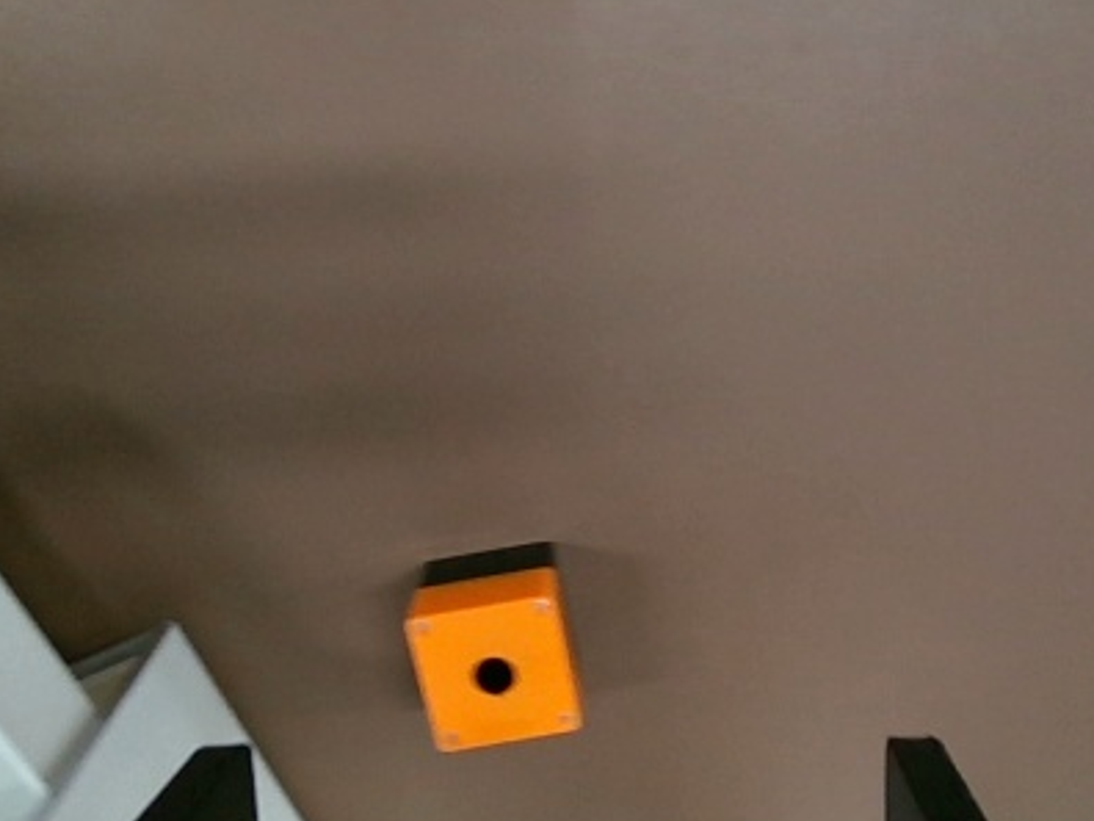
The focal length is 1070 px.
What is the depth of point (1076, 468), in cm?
58.3
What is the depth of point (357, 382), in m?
0.550
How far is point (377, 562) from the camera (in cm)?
57.9
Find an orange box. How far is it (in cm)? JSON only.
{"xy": [484, 626], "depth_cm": 52.4}
